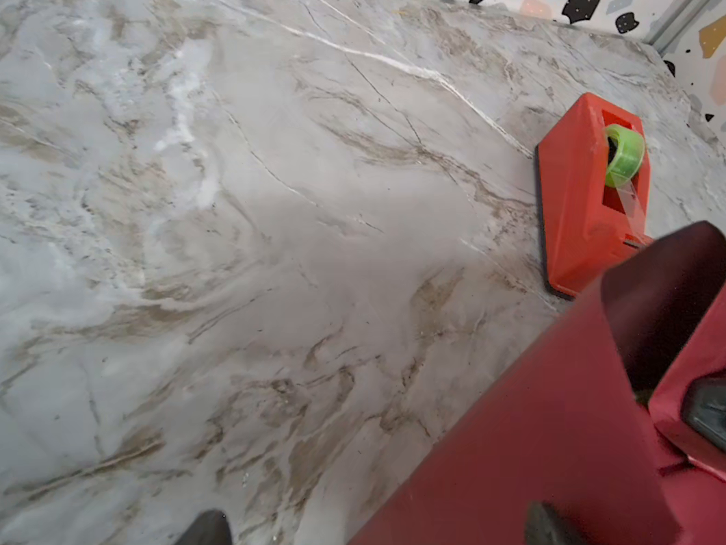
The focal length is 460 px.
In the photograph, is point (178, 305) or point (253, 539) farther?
point (178, 305)

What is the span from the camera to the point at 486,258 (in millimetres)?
336

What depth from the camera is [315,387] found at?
249 millimetres

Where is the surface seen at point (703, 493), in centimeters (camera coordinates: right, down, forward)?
(10.9, 6.6, 14.1)

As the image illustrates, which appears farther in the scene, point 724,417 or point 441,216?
point 441,216

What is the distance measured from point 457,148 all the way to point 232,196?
195 millimetres

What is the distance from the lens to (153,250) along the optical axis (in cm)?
25.6

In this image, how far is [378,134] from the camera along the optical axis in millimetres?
361

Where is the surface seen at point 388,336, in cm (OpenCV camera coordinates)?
(1.6, 3.7, 27.8)

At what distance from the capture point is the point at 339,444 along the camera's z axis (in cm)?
23.9

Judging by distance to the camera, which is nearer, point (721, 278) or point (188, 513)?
point (721, 278)

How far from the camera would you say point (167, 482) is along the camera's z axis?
0.678ft

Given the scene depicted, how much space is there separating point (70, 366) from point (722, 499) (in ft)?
0.858

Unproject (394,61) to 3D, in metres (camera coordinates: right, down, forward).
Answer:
(0.029, -0.178, 0.415)

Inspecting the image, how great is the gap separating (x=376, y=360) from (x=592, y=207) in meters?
0.190

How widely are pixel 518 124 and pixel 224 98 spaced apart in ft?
0.880

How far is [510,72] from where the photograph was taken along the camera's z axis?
1.559 ft

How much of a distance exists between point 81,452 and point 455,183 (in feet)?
0.946

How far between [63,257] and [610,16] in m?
0.724

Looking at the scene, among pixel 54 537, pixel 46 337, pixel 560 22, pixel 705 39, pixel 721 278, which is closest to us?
pixel 721 278

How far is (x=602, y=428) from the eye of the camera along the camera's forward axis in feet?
0.279

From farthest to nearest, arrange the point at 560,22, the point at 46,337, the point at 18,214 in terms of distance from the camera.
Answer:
1. the point at 560,22
2. the point at 18,214
3. the point at 46,337

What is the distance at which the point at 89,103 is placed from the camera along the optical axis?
0.943 feet
